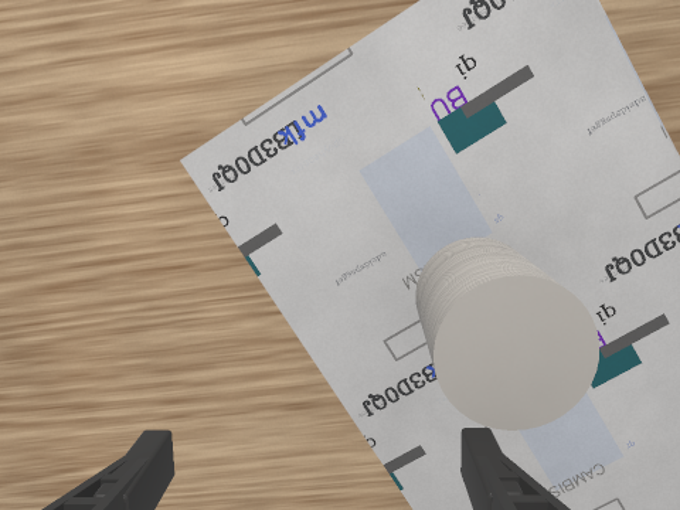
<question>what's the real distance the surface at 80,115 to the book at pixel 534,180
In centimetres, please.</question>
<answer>About 14.9 centimetres</answer>
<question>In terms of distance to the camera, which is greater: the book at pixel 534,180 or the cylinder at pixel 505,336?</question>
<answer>The book</answer>
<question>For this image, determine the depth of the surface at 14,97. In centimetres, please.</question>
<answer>About 19.2 centimetres</answer>
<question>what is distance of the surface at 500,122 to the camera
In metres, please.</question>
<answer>About 0.166 metres</answer>
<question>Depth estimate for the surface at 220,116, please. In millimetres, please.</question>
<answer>About 190 millimetres</answer>
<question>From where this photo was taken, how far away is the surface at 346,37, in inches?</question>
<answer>About 7.2 inches</answer>
